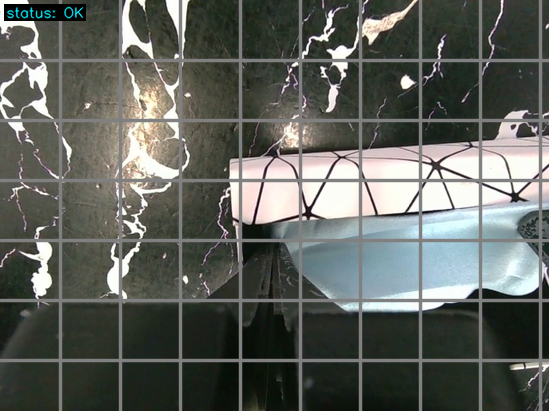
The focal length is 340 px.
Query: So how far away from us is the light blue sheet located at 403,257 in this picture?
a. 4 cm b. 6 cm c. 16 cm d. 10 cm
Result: c.
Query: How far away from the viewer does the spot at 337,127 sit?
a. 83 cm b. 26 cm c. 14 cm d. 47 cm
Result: c.
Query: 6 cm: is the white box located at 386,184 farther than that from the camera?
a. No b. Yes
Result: b.
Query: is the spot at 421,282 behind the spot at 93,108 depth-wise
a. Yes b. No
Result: a.
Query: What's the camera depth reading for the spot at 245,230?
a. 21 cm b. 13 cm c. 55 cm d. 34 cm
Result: b.
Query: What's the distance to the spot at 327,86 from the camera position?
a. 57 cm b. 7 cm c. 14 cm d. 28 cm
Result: c.
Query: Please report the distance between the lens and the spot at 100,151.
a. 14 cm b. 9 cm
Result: a.
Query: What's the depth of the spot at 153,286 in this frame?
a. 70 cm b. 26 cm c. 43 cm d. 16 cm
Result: d.
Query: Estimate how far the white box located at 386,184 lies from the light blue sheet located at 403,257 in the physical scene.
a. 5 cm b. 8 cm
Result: a.
